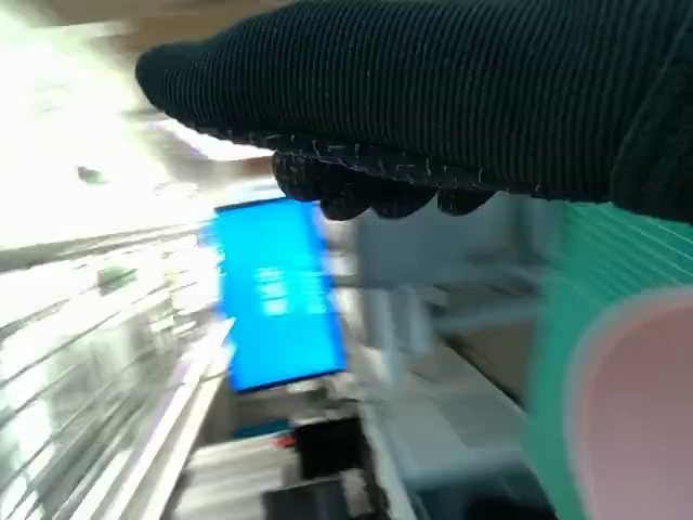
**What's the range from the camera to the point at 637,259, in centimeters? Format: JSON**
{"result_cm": 35}

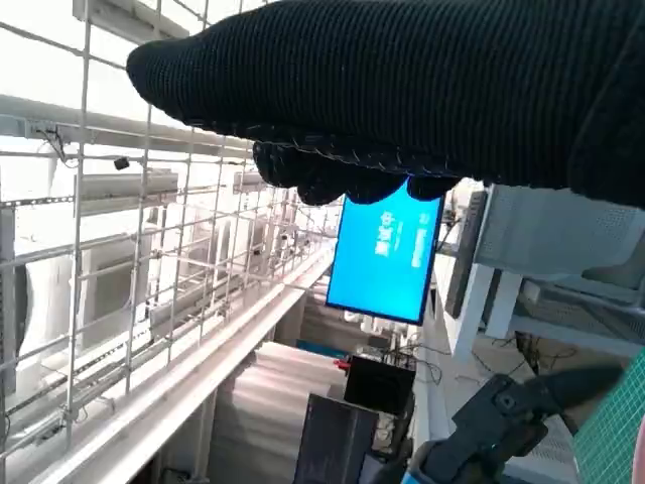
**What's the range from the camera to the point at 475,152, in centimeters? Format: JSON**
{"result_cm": 6}

